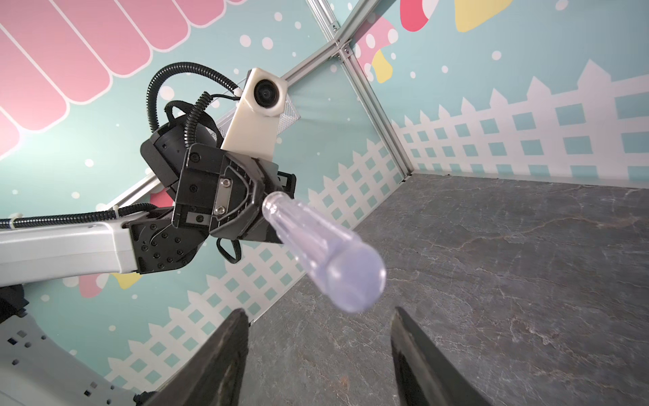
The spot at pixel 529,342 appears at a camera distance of 24 centimeters.
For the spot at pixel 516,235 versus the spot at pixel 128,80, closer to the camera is the spot at pixel 516,235.
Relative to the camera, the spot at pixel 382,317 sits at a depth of 37 centimeters.
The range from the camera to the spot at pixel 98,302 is 56 centimeters.
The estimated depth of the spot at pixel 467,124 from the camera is 49 centimeters.
